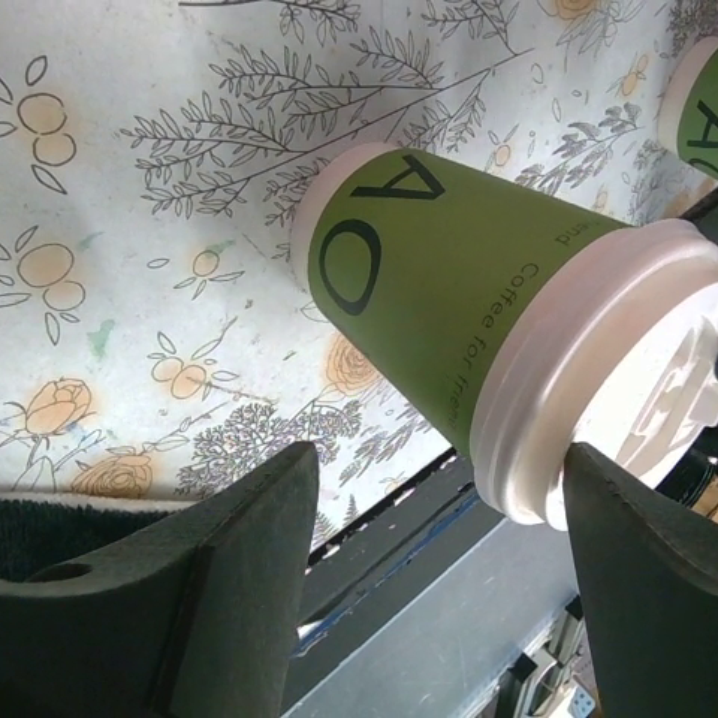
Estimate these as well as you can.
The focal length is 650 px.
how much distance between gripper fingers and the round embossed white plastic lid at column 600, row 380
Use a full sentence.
The round embossed white plastic lid at column 600, row 380 lies roughly 1.5 inches from the fingertips.
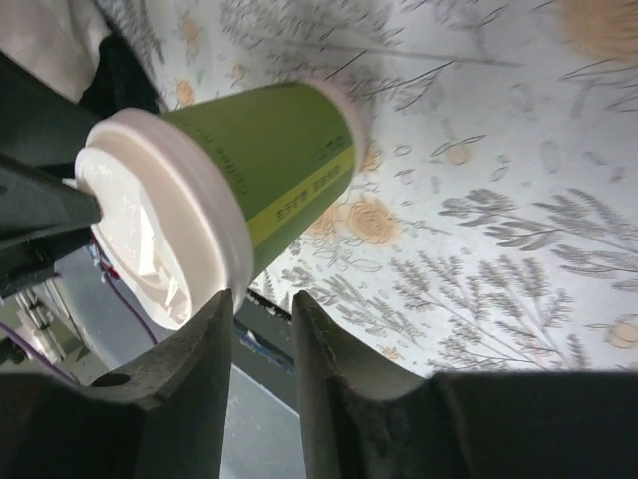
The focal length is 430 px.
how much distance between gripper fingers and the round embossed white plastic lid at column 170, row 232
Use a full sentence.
The round embossed white plastic lid at column 170, row 232 lies roughly 1.5 inches from the fingertips.
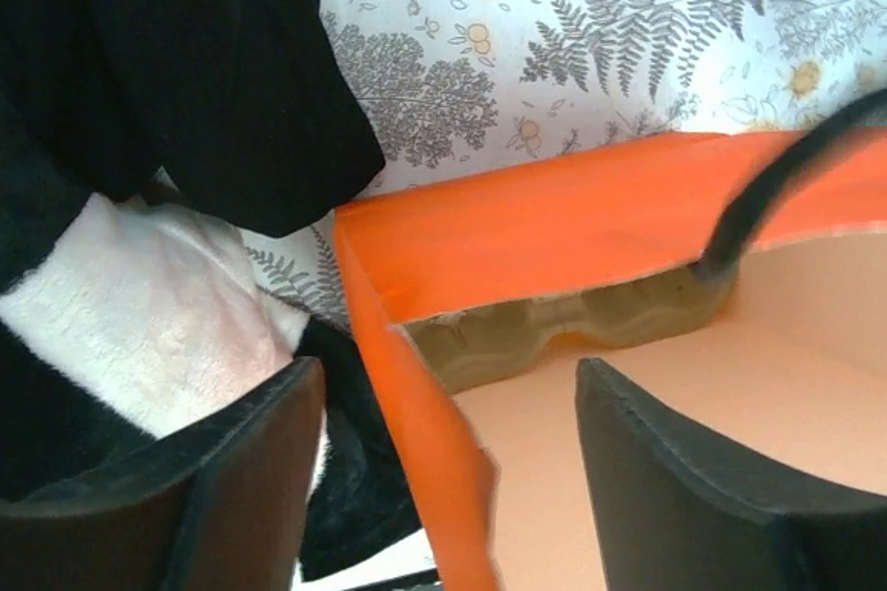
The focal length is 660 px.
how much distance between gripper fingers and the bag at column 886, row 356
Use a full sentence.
The bag lies roughly 8.5 inches from the fingertips.
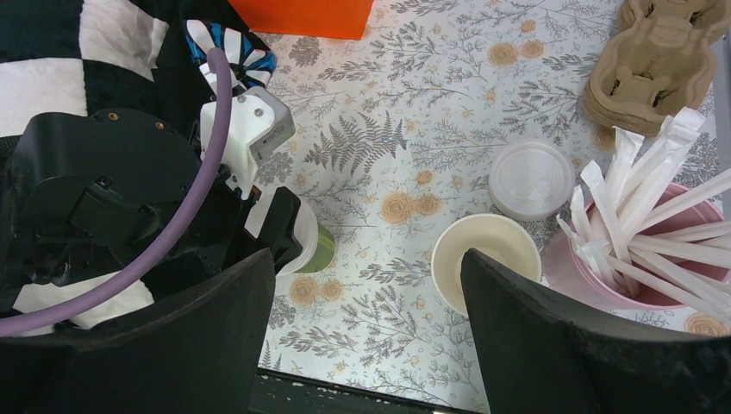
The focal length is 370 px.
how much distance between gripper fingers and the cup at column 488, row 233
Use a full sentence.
The cup at column 488, row 233 lies roughly 7.9 inches from the fingertips.
